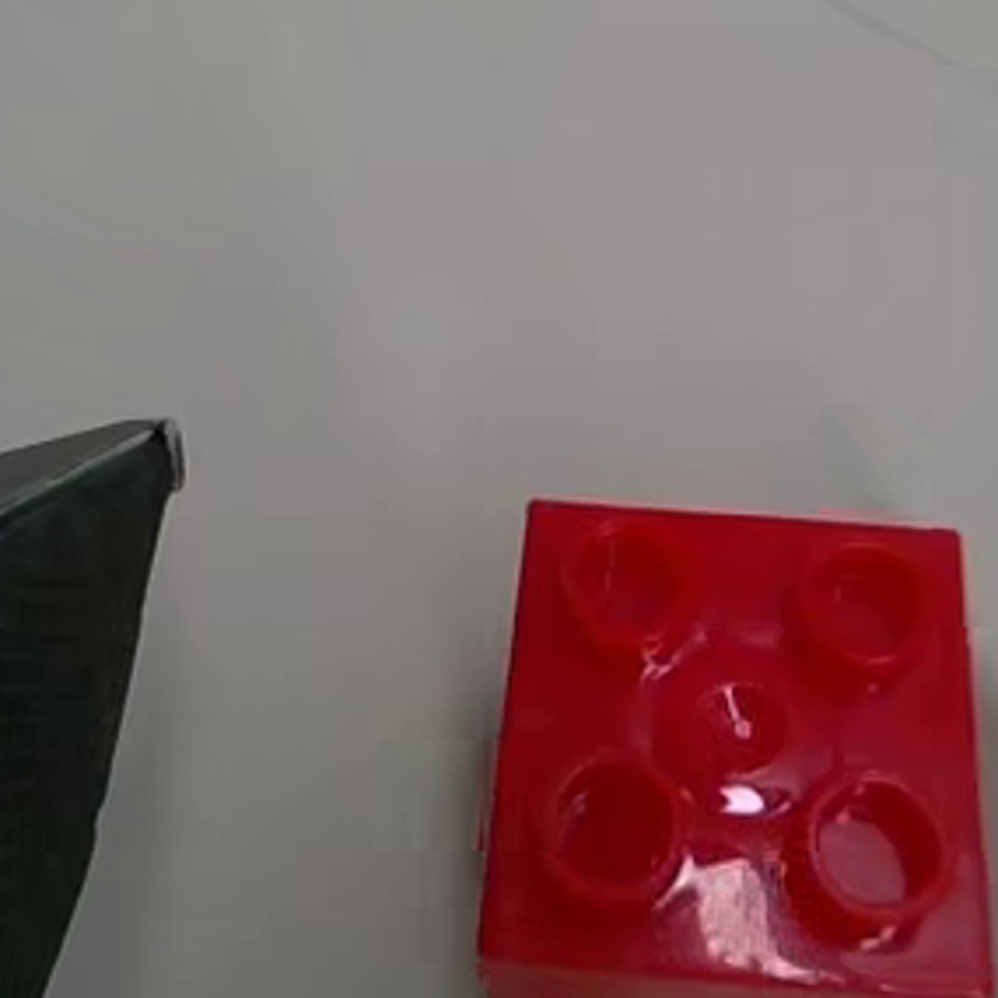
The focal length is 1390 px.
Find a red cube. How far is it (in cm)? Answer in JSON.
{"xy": [737, 775], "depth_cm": 8.8}
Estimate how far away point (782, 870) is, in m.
0.085
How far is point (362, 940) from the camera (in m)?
0.105
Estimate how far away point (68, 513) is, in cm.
8.1
